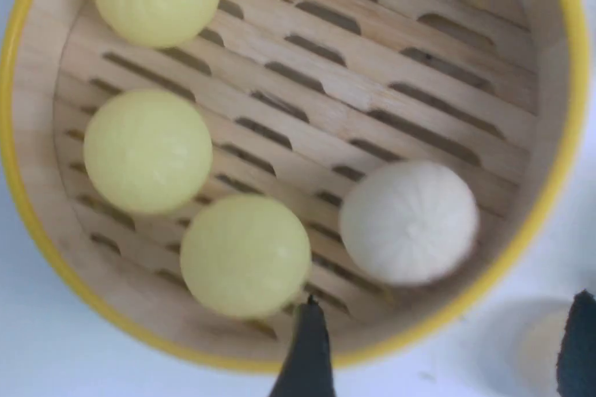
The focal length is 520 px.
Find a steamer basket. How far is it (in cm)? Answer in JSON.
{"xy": [338, 87], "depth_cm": 22.0}
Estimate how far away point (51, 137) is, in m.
0.246
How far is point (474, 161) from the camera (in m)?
0.212
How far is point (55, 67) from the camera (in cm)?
24.2
